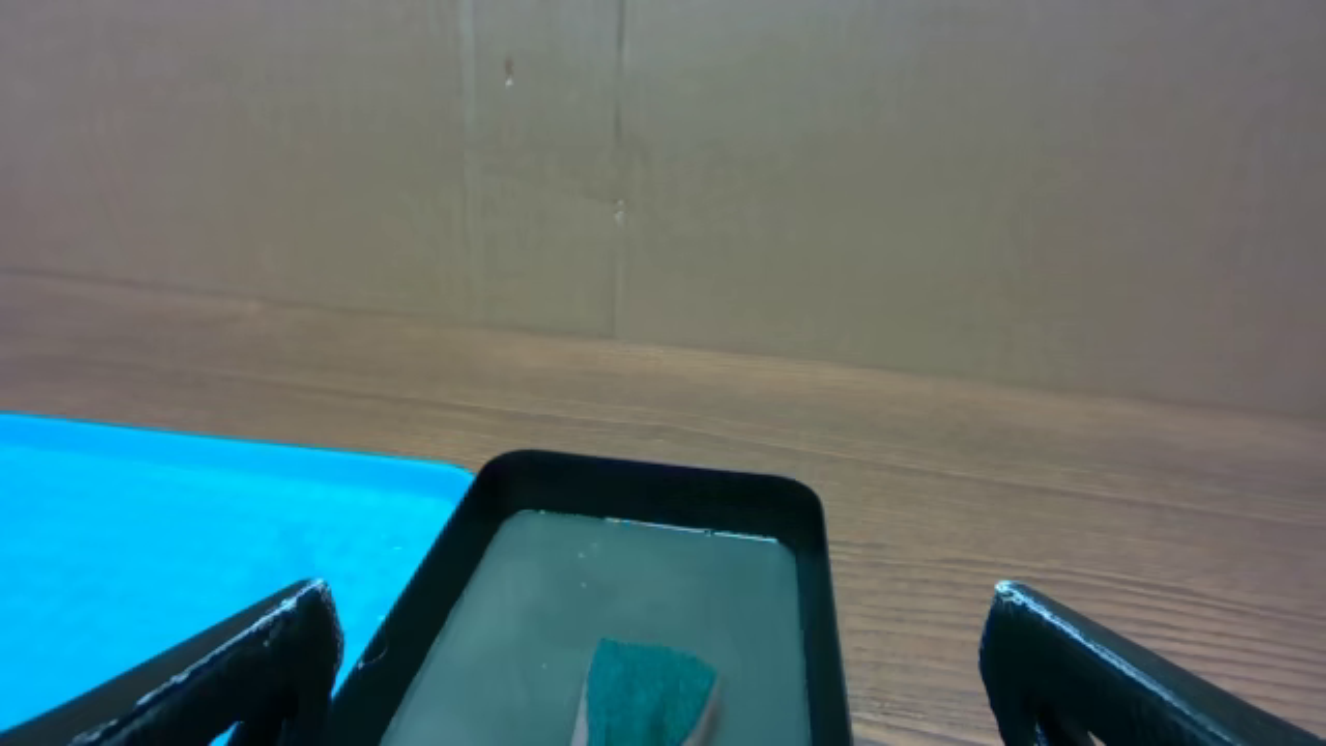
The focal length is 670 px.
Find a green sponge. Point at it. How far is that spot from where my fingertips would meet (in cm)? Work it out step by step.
Where the fingertips would meet: pixel (655, 617), depth ≈ 9.5 cm
Green sponge: pixel (651, 684), depth ≈ 28.0 cm
Ahead = object depth - fingertip depth = 28.0 - 9.5 = 18.5 cm
Right of the fingertips ≈ -0.2 cm
Down from the fingertips ≈ 9.7 cm
Straight-line distance = √(ahead² + right² + down²) = √(18.5² + (-0.2)² + 9.7²) = 20.9 cm
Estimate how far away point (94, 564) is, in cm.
34.9
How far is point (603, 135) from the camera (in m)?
0.58
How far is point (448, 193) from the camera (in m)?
0.63
